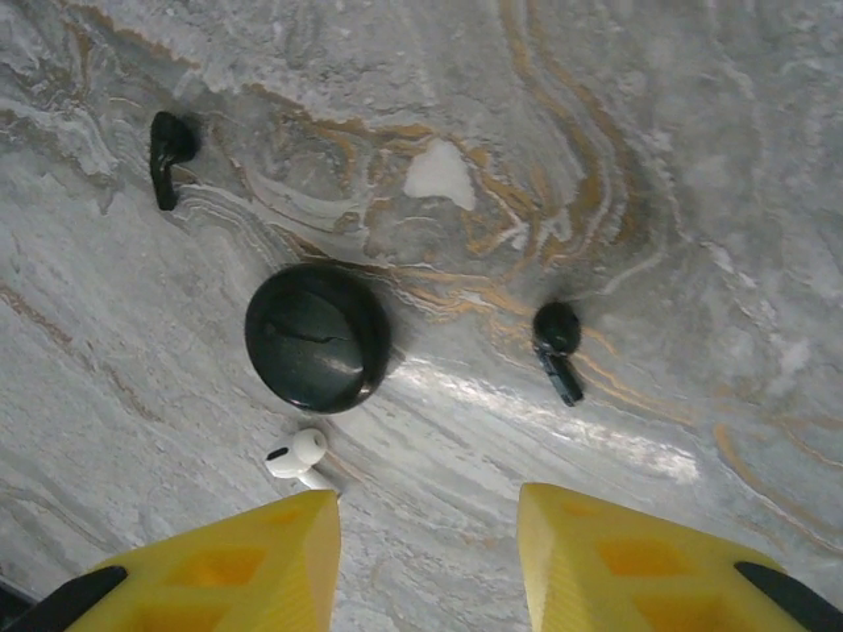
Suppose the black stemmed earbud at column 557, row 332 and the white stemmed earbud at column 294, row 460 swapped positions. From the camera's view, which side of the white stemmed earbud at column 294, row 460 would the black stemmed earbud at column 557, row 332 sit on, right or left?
Left
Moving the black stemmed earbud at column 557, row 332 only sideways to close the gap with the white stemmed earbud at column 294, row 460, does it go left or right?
Left
